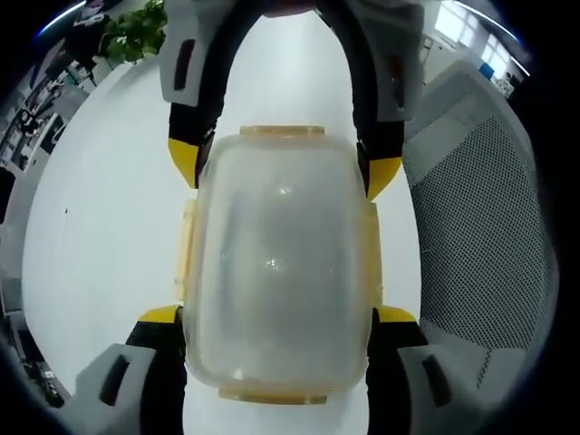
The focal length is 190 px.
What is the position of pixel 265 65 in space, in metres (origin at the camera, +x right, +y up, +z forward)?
(-0.039, 0.307, 0.293)

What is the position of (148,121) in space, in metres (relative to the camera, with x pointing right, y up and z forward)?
(-0.250, 0.177, 0.250)

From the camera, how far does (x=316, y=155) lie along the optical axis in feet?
0.49

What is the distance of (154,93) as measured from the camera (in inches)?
11.27

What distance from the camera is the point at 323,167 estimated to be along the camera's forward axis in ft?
0.48

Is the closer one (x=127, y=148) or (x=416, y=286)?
(x=416, y=286)

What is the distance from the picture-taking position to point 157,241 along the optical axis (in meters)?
0.18

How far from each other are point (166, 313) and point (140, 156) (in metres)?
0.26

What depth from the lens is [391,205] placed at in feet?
0.63

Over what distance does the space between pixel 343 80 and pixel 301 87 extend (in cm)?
9.3

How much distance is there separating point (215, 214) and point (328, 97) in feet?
0.82

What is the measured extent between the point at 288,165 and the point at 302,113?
5.51 inches

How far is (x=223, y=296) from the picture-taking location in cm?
11.7

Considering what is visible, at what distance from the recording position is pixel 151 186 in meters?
0.20

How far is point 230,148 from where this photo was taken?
150mm

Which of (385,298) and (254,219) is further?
(385,298)
